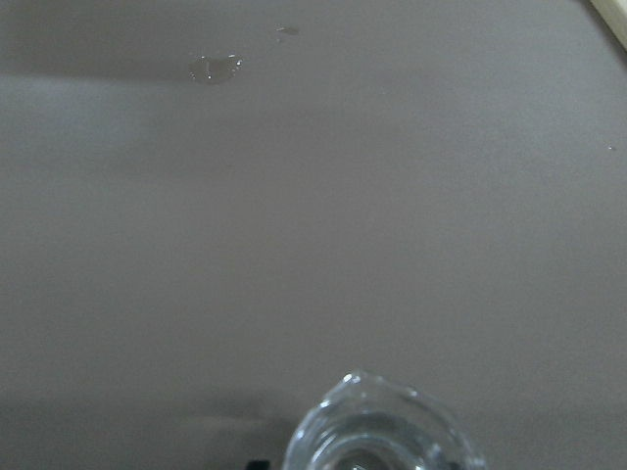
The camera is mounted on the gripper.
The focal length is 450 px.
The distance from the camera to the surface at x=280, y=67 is 31.7 cm.
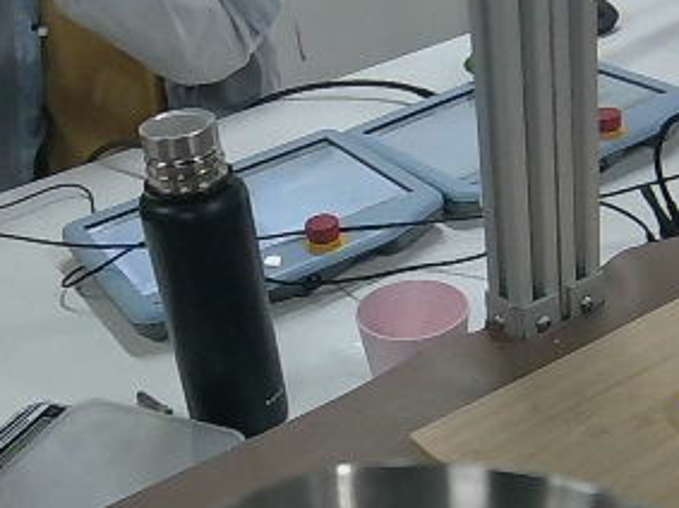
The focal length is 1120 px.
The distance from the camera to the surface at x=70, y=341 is 91.0 cm.
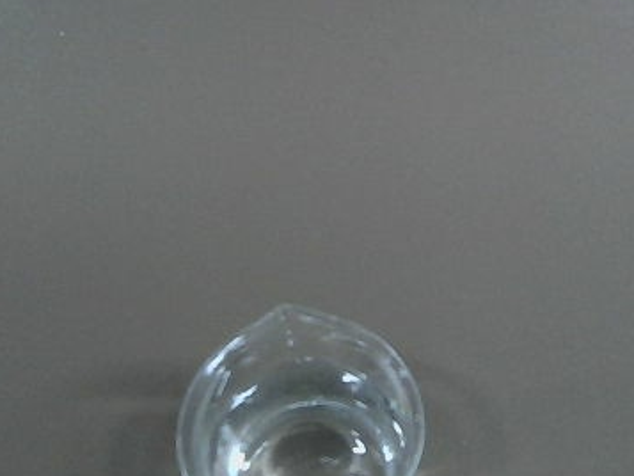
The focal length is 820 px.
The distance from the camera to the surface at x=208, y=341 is 24.7 cm.
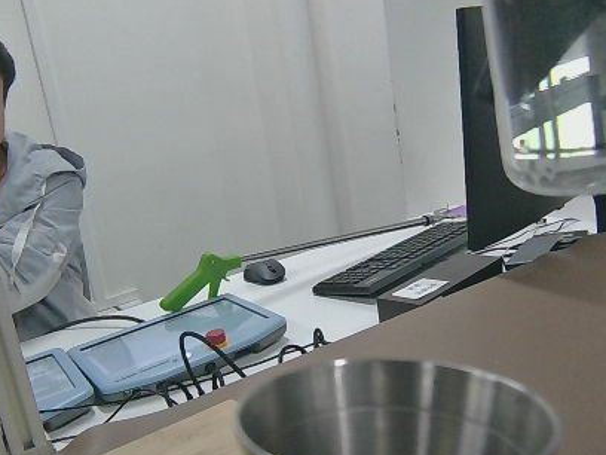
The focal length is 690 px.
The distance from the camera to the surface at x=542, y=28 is 15.1 cm.
